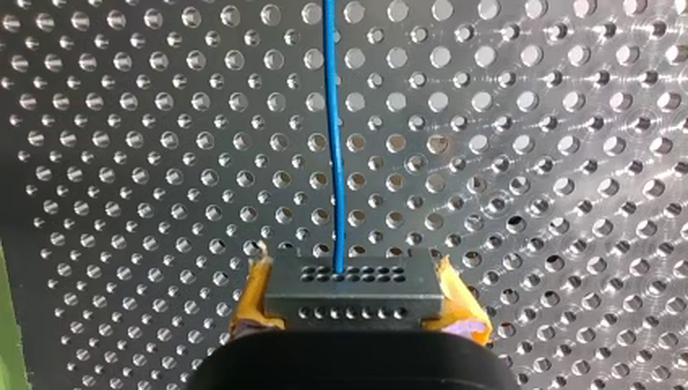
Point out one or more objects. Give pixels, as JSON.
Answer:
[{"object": "connector", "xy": [352, 281]}]

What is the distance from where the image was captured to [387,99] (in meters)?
0.24

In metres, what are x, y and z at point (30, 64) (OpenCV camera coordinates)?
(-0.168, -0.077, 0.260)

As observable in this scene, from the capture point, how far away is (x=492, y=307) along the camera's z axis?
0.27 meters

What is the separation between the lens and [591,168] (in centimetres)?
23.3

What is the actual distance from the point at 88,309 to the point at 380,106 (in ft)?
0.72

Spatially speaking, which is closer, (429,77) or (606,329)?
(429,77)

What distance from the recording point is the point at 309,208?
0.26m

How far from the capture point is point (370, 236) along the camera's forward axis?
262mm

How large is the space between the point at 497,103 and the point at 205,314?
20.2cm

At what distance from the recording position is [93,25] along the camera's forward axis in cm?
24.8

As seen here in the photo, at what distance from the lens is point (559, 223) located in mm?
248

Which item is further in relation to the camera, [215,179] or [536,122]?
[215,179]

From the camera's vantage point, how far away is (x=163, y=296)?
294 millimetres

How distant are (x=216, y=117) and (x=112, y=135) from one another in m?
0.06

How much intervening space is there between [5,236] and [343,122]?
8.70 inches

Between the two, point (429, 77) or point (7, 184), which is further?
point (7, 184)

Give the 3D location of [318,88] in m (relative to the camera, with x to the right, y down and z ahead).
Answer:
(-0.013, -0.059, 0.240)
